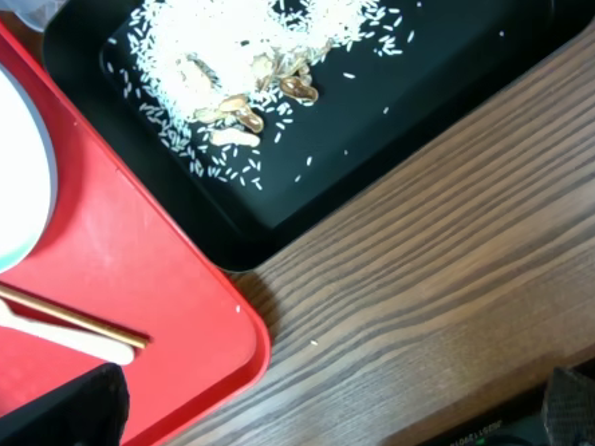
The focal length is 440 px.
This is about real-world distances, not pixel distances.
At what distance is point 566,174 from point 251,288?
0.772 ft

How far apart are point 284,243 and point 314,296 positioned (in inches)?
2.41

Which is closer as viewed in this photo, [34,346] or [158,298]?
[158,298]

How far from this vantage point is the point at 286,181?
30.2 cm

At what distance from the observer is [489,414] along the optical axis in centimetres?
33.3

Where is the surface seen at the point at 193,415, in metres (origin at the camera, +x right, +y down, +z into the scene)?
(-0.085, 0.160, 0.366)

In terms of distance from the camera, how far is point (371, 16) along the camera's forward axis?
10.22 inches

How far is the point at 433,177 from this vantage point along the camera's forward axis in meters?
0.285

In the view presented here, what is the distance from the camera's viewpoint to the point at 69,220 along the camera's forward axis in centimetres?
34.5

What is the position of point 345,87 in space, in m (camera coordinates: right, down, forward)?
(0.031, -0.086, 0.276)

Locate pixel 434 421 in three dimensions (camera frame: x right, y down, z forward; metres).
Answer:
(0.112, 0.162, 0.344)

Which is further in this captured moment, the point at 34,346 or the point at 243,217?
the point at 34,346

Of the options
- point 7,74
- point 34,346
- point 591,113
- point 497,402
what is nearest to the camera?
point 591,113

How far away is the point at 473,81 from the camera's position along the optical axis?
0.259m

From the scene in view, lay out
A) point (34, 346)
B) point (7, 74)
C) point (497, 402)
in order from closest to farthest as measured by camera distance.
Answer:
1. point (7, 74)
2. point (497, 402)
3. point (34, 346)

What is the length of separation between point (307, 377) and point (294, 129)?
197 mm

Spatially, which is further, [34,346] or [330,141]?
[34,346]

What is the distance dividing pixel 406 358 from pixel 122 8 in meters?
0.312

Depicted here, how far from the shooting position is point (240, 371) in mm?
354

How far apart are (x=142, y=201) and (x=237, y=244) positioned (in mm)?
78

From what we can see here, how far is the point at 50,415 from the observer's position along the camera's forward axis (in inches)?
2.89

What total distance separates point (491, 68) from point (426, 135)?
0.189 feet

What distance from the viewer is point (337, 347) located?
0.339m
